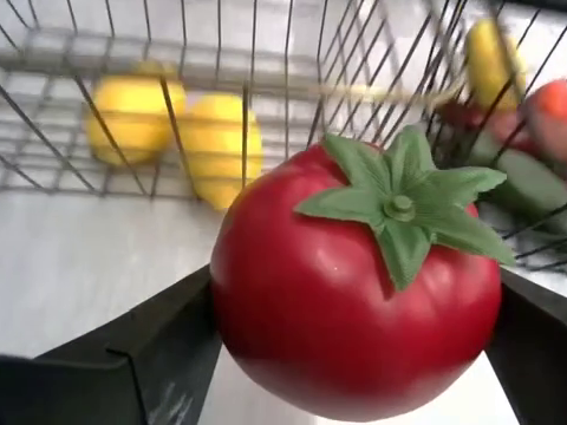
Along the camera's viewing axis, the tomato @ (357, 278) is 72 mm out.
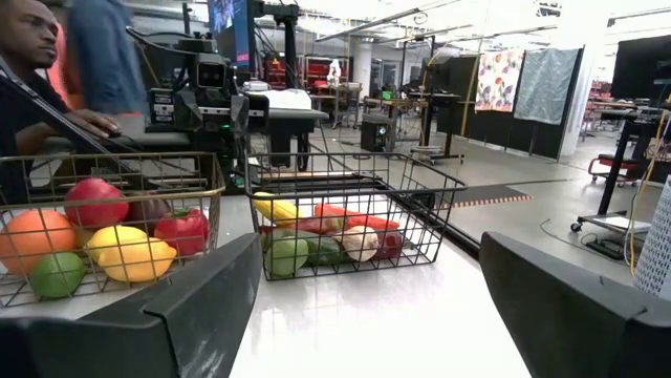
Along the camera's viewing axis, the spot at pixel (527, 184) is 3882 mm out.
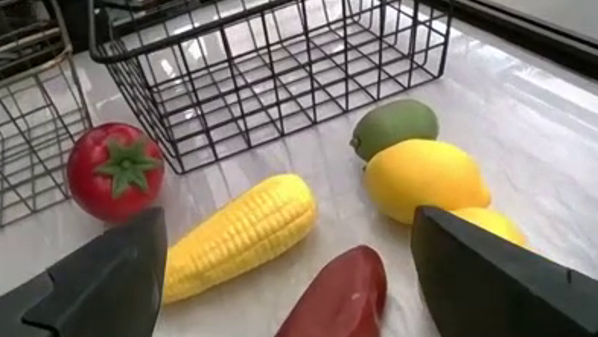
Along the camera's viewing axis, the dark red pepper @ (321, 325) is 236 mm out.
